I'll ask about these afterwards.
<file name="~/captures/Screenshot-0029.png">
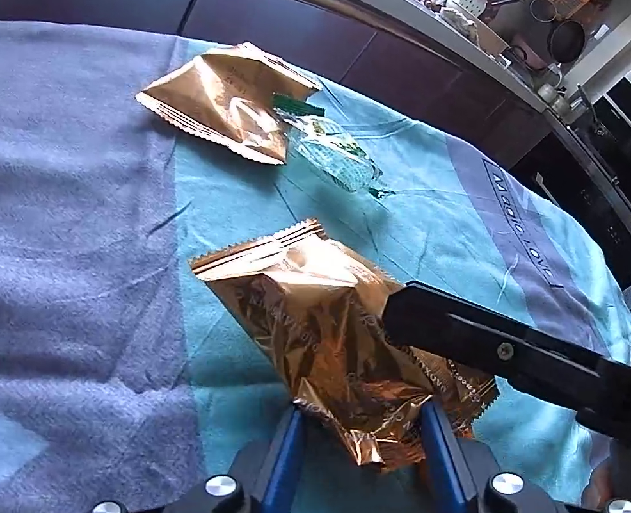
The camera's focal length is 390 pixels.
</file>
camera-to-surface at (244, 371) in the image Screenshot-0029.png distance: 0.129 m
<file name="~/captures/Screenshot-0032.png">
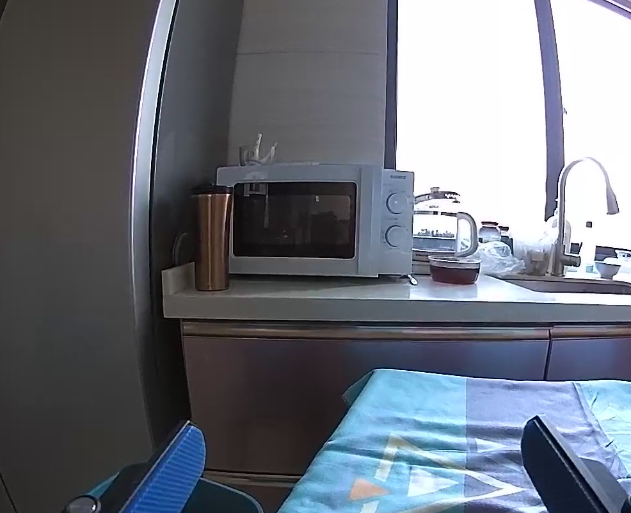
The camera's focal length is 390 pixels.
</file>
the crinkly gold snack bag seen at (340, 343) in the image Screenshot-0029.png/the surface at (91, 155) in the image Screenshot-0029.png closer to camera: the crinkly gold snack bag seen at (340, 343) in the image Screenshot-0029.png
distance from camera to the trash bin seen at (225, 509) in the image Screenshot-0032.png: 0.333 m
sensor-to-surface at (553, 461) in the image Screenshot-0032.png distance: 0.073 m
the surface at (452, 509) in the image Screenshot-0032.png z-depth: 0.242 m
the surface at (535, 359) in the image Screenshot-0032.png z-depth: 0.682 m
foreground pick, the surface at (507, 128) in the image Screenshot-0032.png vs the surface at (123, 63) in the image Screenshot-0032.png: the surface at (123, 63) in the image Screenshot-0032.png
